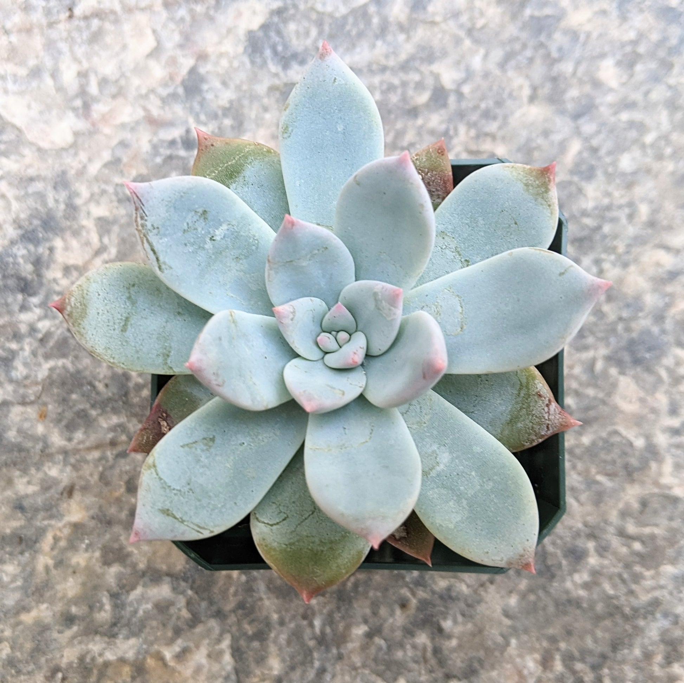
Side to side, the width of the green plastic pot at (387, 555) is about 6 cm.
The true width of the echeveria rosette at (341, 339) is 8 cm.
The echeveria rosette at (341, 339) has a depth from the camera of 13 cm.
